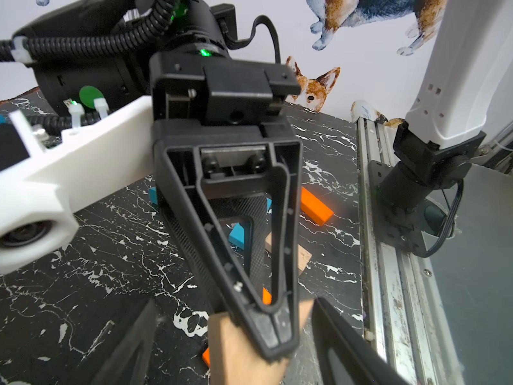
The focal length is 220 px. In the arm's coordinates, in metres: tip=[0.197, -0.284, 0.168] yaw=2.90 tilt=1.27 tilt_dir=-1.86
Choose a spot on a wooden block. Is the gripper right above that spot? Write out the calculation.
Wooden block: at (238, 365)
Spot straight below the gripper: (235, 309)
Error right in the image ≈ -0.001 m
Error up in the image ≈ -0.020 m
Image right, in the arm's axes = (cos(yaw), sin(yaw)) = (cos(2.90), sin(2.90)) = (-0.971, 0.239)
Image up, in the arm's axes = (-sin(yaw), cos(yaw)) = (-0.239, -0.971)
Move = error right * image right + error up * image up = -0.001 * (-0.971, 0.239) + (-0.020) * (-0.239, -0.971) = (0.006, 0.019) m
New position = tip + move = (0.197, -0.284) + (0.006, 0.019) = (0.203, -0.265) m
Length of the move = sqrt(0.006^2 + 0.019^2) = 0.01992 m
Lined up (within 0.02 m)? 0.01992 < 0.02, so yes
